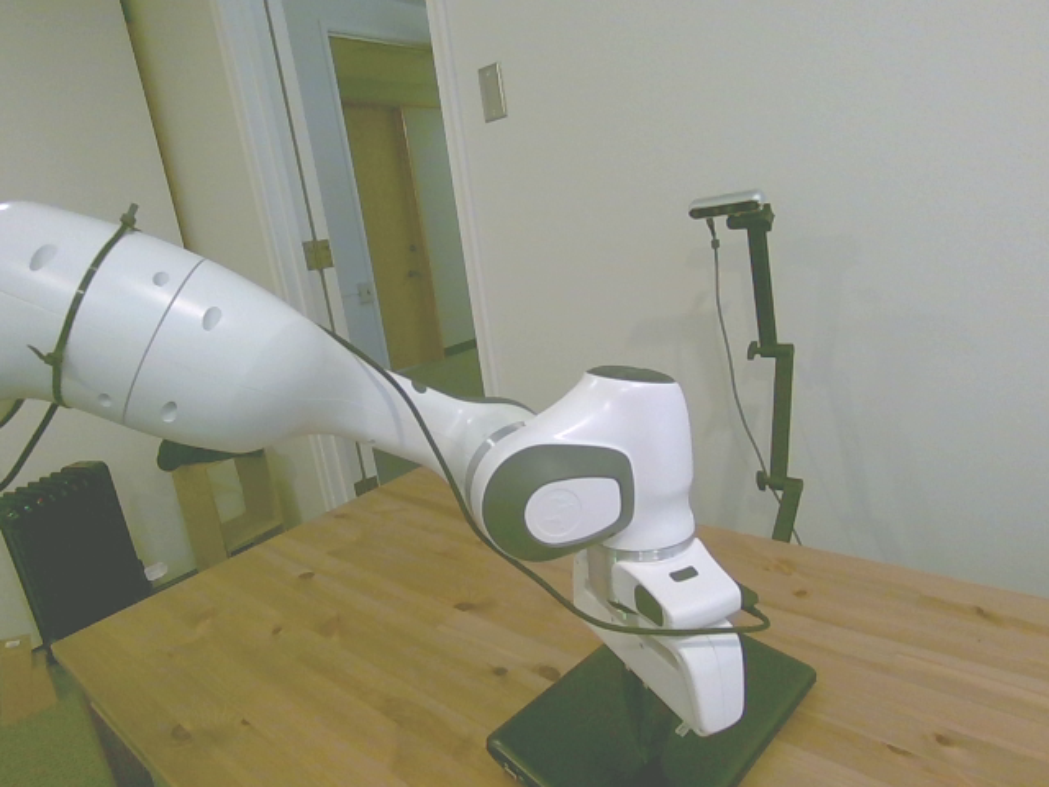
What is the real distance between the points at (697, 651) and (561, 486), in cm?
14.8
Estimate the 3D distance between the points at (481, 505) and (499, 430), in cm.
6.3
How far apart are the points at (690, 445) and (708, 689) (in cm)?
16.8
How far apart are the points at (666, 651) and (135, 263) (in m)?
0.43
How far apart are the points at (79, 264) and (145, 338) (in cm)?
4.7
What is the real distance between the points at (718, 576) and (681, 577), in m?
0.03
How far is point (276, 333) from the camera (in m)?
0.37
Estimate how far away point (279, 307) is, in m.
0.39
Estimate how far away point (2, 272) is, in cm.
31.8
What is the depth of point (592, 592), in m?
0.58
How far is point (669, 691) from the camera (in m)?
0.48
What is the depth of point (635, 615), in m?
0.50
